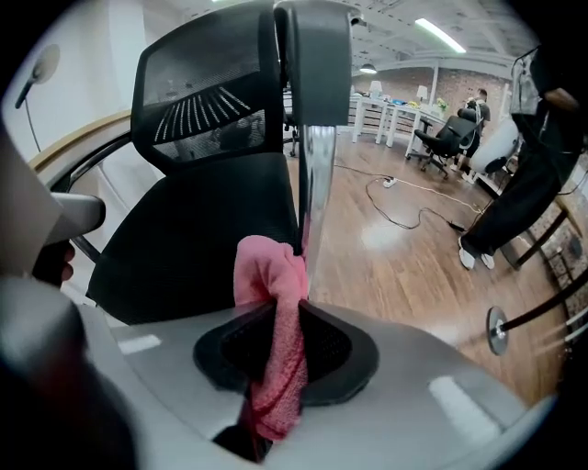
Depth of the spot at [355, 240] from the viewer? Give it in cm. It's roughly 71.5 cm from the lens.
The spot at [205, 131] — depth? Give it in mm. I'd say 298 mm.
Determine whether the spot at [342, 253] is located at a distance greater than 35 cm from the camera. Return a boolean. true
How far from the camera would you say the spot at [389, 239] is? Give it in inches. 27.5 in or so.
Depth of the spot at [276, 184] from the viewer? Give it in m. About 0.282 m.
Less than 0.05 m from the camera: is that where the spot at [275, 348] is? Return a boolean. false
